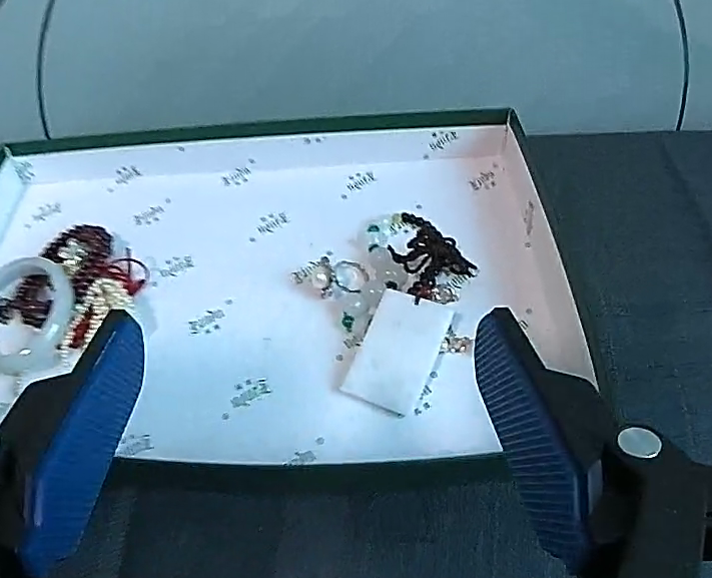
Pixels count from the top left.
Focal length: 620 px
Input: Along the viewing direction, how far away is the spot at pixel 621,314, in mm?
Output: Estimated at 297 millimetres.
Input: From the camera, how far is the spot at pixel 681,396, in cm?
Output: Close to 26.5 centimetres.
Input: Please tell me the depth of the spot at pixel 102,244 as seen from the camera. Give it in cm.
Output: The camera is 31.9 centimetres from the spot at pixel 102,244.
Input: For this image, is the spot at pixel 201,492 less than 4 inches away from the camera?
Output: No
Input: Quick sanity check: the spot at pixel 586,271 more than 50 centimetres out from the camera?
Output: No
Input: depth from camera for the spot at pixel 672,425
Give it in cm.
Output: Roughly 25.6 centimetres from the viewpoint.
